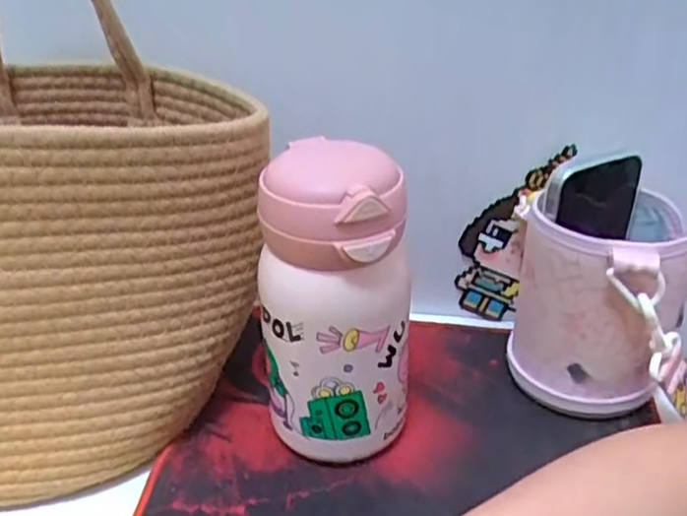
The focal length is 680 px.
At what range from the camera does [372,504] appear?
378 mm

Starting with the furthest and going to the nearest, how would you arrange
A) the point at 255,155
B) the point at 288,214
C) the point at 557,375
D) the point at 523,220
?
the point at 523,220
the point at 557,375
the point at 255,155
the point at 288,214

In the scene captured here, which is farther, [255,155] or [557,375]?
[557,375]

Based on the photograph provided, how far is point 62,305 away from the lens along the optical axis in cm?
35.2

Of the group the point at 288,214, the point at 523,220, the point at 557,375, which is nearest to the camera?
the point at 288,214

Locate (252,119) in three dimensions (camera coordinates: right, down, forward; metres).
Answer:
(-0.049, -0.074, 0.364)

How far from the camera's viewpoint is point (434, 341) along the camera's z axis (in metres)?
0.51

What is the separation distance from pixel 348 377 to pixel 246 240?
0.323ft

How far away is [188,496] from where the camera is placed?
0.38 m

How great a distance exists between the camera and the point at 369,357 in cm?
36.1

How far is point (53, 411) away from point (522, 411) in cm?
28.4

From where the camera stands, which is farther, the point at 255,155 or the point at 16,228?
the point at 255,155

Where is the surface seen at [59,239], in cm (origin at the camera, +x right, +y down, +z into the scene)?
(-14.2, -0.9, 34.0)

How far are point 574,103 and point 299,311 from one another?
222 millimetres

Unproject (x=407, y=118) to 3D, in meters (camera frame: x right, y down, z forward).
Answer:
(0.046, -0.098, 0.481)

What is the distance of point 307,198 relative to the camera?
1.075 ft

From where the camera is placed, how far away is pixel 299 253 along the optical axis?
334 mm

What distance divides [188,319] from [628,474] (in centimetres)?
23.9

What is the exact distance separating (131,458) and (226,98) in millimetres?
220

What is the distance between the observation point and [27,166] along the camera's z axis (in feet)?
1.05

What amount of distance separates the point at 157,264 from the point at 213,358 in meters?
0.07

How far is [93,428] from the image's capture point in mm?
377

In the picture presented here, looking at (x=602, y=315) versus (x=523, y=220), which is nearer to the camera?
(x=602, y=315)
